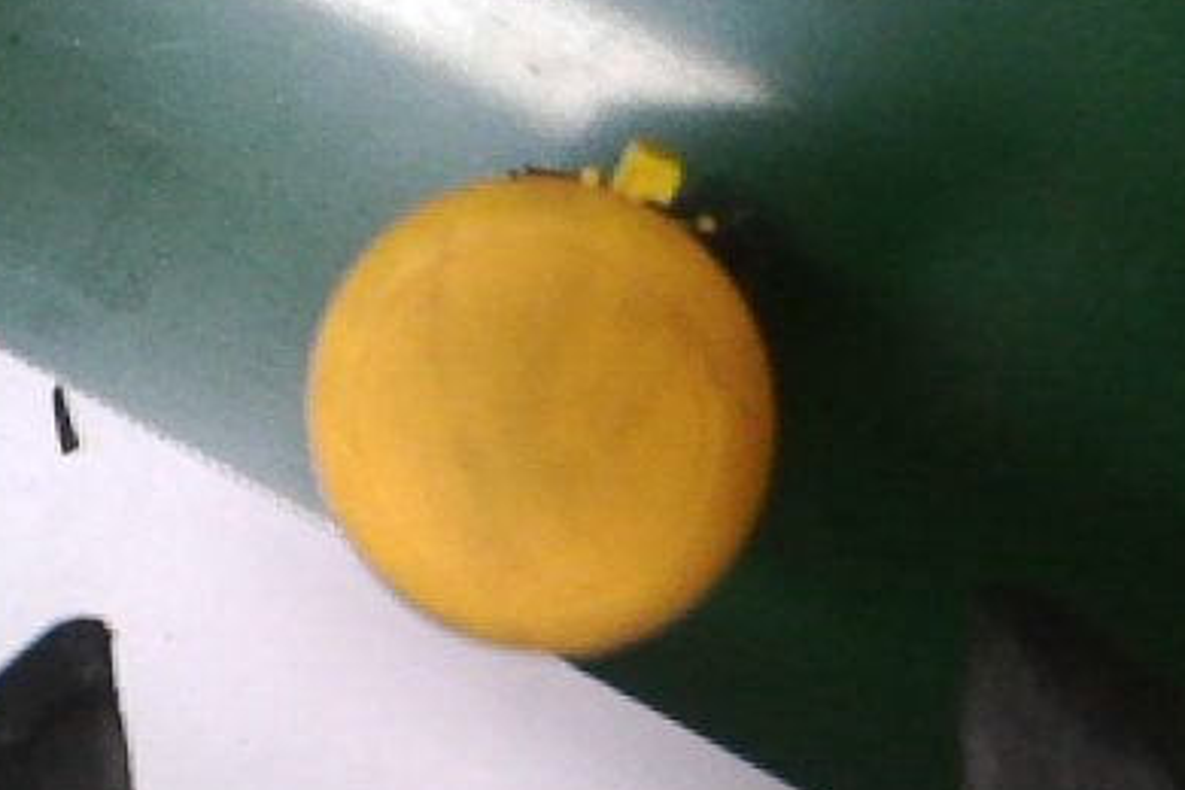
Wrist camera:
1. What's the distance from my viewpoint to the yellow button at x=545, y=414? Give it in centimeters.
~11.9 centimeters
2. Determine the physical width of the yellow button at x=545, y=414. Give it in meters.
~0.040 meters
